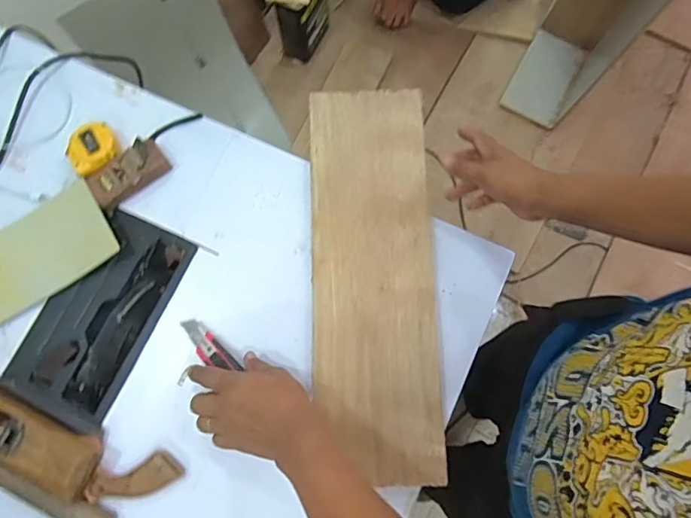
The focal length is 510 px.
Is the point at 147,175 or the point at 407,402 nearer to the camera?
the point at 407,402

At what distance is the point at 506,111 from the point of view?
60.92 inches

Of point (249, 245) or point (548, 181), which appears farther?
point (249, 245)

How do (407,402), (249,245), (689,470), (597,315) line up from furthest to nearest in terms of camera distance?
(249,245) > (407,402) > (597,315) > (689,470)

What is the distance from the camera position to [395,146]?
666 millimetres

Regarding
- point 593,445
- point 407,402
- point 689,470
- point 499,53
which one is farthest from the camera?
point 499,53

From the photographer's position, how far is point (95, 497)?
0.583 metres

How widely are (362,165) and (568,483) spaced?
443mm

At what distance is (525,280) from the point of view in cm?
146.8

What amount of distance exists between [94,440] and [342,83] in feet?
4.056

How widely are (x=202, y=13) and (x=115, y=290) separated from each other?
2.986 feet

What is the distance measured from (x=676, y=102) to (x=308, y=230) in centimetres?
150.4

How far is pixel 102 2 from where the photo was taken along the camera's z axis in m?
1.170

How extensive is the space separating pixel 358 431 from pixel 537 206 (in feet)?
1.071

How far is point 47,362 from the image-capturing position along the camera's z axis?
0.641 meters

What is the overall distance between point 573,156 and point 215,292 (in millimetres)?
1311

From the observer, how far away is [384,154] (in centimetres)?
66.5

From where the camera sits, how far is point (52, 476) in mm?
560

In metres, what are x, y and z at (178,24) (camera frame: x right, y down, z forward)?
(-0.420, -0.591, 1.278)

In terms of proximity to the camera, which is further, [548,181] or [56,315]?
[56,315]

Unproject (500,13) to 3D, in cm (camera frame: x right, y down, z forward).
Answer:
(48.6, -76.9, 159.3)

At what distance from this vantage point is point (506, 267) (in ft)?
2.133

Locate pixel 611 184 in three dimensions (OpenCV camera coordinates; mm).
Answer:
(263, -73, 502)
